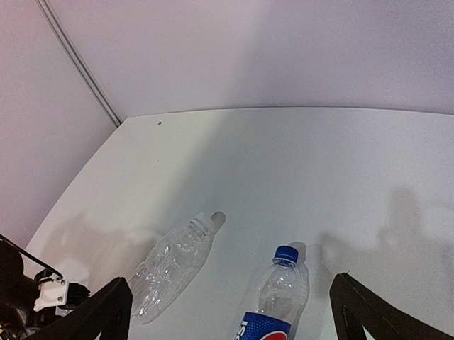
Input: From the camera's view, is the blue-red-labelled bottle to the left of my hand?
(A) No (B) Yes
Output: (A)
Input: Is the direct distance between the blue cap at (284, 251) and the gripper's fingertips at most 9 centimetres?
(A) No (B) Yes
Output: (A)
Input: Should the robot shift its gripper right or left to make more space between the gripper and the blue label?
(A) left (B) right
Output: (A)
